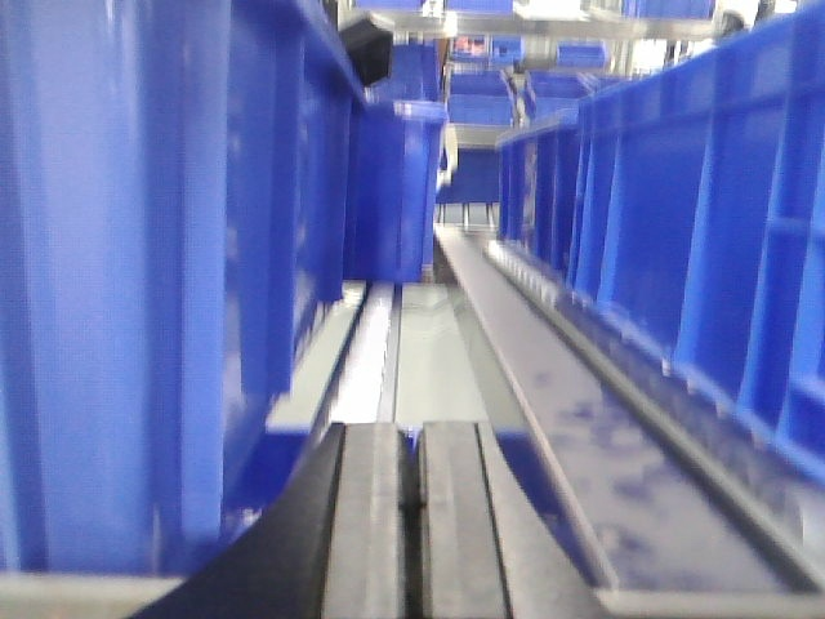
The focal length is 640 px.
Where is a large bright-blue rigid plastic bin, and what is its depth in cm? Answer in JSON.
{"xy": [396, 145], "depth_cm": 63.0}
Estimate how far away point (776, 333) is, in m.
0.26
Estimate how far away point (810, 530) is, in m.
0.22
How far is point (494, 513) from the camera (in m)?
0.08
